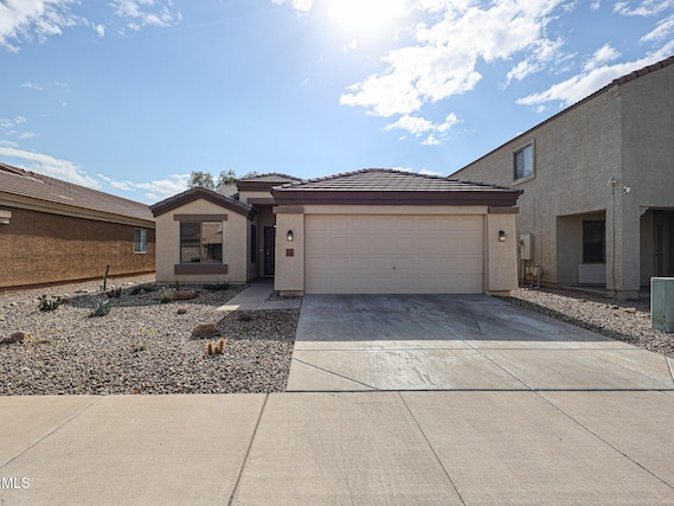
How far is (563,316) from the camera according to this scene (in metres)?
8.54

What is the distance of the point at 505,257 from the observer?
36.4 feet

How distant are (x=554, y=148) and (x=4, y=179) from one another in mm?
19809

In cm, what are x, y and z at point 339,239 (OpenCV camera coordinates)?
(6, -39, 1095)

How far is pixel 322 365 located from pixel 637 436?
3380 mm

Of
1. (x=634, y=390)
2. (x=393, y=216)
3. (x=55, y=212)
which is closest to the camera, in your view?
(x=634, y=390)

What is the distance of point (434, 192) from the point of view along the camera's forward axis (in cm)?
1083

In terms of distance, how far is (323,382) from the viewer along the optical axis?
4516mm

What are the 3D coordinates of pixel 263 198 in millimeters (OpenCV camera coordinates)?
(-3278, -2418, 16027)

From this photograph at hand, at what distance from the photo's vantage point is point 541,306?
9.78 metres

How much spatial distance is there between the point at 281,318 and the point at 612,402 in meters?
5.68

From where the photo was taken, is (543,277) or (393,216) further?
(543,277)

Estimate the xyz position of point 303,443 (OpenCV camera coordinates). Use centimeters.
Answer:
(-29, 166, 315)

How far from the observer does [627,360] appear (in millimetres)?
5516

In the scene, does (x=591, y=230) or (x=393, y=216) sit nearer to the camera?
(x=393, y=216)

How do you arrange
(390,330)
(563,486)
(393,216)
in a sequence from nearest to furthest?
(563,486)
(390,330)
(393,216)

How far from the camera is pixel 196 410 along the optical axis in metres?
3.70

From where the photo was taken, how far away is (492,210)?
36.4 ft

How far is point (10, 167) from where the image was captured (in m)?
16.9

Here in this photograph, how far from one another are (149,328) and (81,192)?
14.4 m

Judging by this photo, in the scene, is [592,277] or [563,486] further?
[592,277]

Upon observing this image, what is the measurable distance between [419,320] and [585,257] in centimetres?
956

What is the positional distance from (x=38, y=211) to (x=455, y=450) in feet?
49.4
